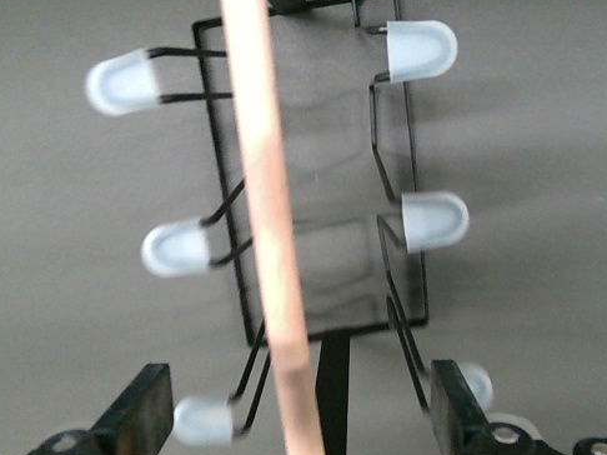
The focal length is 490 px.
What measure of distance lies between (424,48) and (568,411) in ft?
1.035

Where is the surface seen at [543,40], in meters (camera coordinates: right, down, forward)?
(0.154, -0.120, 0.297)

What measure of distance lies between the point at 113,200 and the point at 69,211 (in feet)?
0.110

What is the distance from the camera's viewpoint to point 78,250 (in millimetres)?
358

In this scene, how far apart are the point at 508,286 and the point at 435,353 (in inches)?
2.82

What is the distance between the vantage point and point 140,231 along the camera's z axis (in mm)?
350

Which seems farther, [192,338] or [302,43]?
[192,338]

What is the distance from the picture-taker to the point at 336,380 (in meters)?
0.337

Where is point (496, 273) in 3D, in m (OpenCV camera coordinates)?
(0.136, 0.032, 0.333)

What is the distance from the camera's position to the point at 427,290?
13.40 inches

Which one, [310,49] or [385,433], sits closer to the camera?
[310,49]

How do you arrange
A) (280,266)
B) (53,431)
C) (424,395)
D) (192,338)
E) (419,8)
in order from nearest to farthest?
(280,266) → (419,8) → (424,395) → (192,338) → (53,431)

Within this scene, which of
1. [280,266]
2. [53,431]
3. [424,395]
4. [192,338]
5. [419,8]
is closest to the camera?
[280,266]

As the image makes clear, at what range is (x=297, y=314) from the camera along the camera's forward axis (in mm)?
164

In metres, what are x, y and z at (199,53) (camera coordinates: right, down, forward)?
(-0.068, -0.113, 0.316)

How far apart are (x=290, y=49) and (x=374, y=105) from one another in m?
0.066

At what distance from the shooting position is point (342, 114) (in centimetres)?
31.9

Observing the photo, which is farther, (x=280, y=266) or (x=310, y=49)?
(x=310, y=49)

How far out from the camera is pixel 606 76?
29.8 centimetres

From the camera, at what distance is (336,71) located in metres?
0.313

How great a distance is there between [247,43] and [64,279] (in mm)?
284

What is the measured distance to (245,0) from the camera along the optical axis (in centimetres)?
14.3

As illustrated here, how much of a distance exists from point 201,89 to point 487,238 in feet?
0.719
